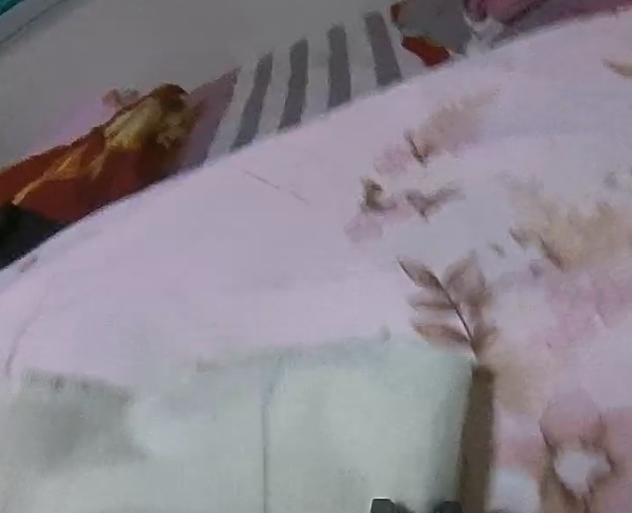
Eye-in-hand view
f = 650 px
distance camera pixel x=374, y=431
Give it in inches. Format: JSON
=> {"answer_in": 6.3}
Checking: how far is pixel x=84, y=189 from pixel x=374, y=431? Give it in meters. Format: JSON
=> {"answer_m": 1.122}
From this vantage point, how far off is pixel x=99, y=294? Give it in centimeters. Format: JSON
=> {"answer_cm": 36.1}
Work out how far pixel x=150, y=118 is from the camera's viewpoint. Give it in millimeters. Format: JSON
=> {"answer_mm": 1297}
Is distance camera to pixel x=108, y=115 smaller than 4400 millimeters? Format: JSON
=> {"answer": true}
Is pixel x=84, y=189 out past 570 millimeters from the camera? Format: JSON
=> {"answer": true}
